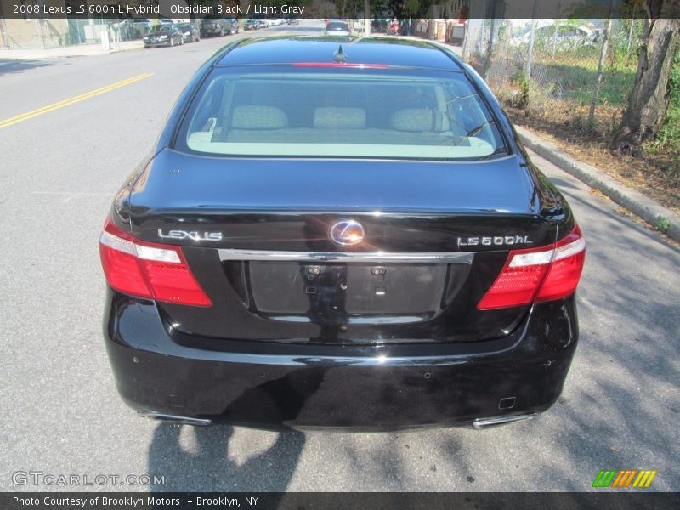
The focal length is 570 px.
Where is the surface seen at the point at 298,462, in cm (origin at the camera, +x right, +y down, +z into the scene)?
(-18, 92, 254)

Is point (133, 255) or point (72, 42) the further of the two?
point (72, 42)

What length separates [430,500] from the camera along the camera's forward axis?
2.36 meters

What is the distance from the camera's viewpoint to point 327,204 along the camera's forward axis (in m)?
1.99

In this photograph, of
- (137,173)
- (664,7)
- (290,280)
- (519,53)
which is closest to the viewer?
(290,280)

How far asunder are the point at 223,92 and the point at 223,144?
572mm

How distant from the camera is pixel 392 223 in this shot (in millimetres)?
1959

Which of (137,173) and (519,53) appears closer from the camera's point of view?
(137,173)

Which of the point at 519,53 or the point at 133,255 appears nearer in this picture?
the point at 133,255

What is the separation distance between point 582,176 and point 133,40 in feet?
146

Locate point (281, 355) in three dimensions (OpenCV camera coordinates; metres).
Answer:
(-0.21, 0.36, 2.08)

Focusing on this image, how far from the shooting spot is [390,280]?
81.3 inches

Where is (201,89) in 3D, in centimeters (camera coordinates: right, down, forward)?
(-70, -83, 288)

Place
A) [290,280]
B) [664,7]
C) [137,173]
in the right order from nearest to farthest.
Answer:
[290,280], [137,173], [664,7]

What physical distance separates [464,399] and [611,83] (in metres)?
12.4

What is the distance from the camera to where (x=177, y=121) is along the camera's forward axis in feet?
8.78

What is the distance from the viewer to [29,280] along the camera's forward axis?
4.25m

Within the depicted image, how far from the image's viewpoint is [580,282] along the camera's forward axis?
14.2ft

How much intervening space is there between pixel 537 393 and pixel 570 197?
185 inches

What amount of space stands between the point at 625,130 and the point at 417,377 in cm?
727

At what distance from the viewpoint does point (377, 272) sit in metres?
2.04

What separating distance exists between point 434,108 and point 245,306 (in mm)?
1557

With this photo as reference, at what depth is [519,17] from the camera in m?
15.0
